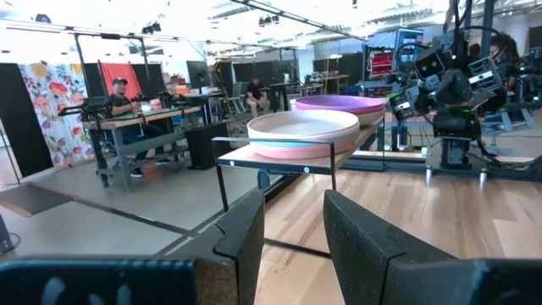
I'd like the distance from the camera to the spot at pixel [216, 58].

4.94 metres

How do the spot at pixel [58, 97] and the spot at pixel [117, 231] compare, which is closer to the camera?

the spot at pixel [117, 231]

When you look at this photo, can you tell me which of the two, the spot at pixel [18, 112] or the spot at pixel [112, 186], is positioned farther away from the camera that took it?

the spot at pixel [18, 112]

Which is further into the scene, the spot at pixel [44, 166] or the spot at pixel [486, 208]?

the spot at pixel [44, 166]

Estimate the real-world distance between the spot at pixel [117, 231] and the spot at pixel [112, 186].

1.41 metres

